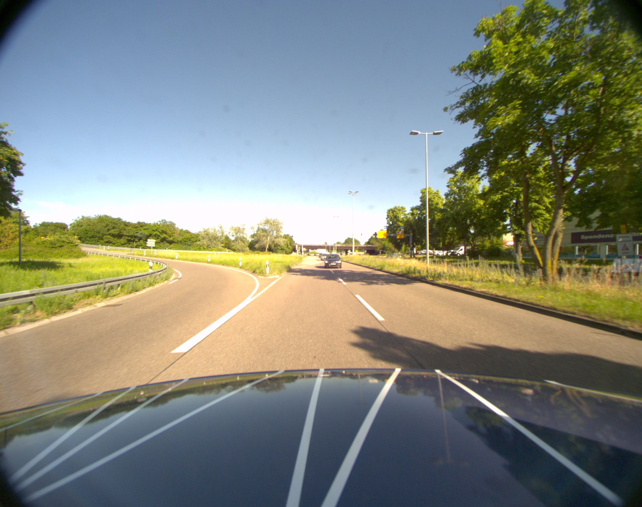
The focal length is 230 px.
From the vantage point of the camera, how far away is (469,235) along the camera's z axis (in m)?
38.7

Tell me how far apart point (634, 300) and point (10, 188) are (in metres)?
23.7

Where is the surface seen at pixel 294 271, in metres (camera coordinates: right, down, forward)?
(-2.47, 1.39, 20.29)

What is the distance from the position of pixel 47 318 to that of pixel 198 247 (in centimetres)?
7383

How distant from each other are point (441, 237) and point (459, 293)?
41.4 metres

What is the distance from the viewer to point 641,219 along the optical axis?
731 inches

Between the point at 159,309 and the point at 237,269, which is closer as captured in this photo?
the point at 159,309

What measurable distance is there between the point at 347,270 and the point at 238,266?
1207 cm

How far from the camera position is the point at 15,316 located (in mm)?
5832

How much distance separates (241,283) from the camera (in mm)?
13360

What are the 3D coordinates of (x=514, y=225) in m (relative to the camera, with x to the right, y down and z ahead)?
(24.43, -3.87, 28.62)

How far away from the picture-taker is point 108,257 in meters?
35.5

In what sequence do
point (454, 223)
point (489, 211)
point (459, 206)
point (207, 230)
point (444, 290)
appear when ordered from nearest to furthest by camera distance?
point (444, 290) < point (489, 211) < point (454, 223) < point (459, 206) < point (207, 230)

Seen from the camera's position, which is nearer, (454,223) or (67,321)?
(67,321)

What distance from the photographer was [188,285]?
1328 centimetres

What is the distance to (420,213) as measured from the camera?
50244mm

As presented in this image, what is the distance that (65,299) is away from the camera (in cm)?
675

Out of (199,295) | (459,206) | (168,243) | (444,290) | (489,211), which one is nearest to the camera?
(444,290)

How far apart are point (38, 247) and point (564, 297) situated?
5470 cm

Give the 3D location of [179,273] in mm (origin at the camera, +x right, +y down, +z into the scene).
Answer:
(-13155, 1637, 20831)

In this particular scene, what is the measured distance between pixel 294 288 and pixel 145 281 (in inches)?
356

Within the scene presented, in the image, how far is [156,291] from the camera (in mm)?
11383

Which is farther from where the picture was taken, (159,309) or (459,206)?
(459,206)
